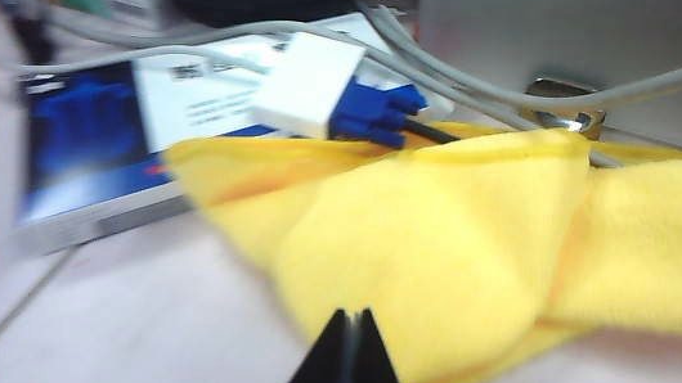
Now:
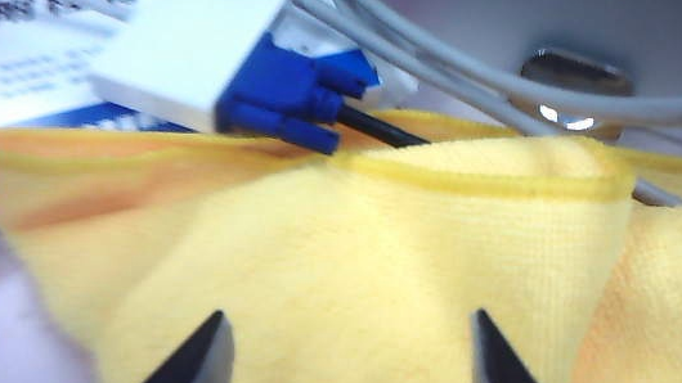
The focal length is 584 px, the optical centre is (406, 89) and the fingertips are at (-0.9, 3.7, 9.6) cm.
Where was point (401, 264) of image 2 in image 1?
[450, 209]
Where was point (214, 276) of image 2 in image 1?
[336, 223]
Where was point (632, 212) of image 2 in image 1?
[593, 170]
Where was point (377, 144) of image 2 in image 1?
[430, 142]
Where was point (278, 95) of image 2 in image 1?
[364, 114]
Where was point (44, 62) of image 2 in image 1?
[213, 103]
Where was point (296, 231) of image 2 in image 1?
[384, 194]
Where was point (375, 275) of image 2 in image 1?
[434, 216]
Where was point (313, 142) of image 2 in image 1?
[389, 141]
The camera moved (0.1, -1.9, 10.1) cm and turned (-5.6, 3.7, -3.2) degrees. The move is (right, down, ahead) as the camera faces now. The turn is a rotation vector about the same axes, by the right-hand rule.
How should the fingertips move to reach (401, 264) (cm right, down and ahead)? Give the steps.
In image 1: (450, 209)
Lens distortion: small
With the camera's turn undone = (450, 209) rotated by (5.6, -3.7, 3.2) degrees = (407, 151)
Parallax in y = 151 − 264 = -113 px
Pixels from centre = 151 − 89 = 62 px
Depth = (focal length × move down − pixels from centre × move ahead) ÷ parallax = (584 × (-1.9) − 62 × 10.1) ÷ (-113) = (-1109.6 − 626.2) ÷ (-113) = -1735.8 ÷ (-113) = 15.4 cm
Right of the camera = (x − centre x) × depth ÷ focal length = (401 − 406) × 15.4 ÷ 584 = -0.1 cm
Down from the camera = (y − centre y) × depth ÷ focal length = (264 − 89) × 15.4 ÷ 584 = 4.6 cm
From the fingertips = (right, down, depth) − fingertips = (-0.1, 4.6, 15.4) − (-0.9, 3.7, 9.6) = (0.8, 0.9, 5.8) cm
Between the fingers? no
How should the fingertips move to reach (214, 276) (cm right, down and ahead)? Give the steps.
In image 1: (336, 223)
Lens distortion: small
With the camera's turn undone = (336, 223) rotated by (5.6, -3.7, 3.2) degrees = (293, 160)
Parallax in y = 160 − 276 = -116 px
Pixels from centre = 160 − 89 = 71 px
Depth = (focal length × move down − pixels from centre × move ahead) ÷ parallax = (584 × (-1.9) − 71 × 10.1) ÷ (-116) = (-1109.6 − 717.1) ÷ (-116) = -1826.7 ÷ (-116) = 15.7 cm
Right of the camera = (x − centre x) × depth ÷ focal length = (214 − 406) × 15.7 ÷ 584 = -5.2 cm
Down from the camera = (y − centre y) × depth ÷ focal length = (276 − 89) × 15.7 ÷ 584 = 5.0 cm
From the fingertips = (right, down, depth) − fingertips = (-5.2, 5.0, 15.7) − (-0.9, 3.7, 9.6) = (-4.3, 1.3, 6.1) cm
Between the fingers? no
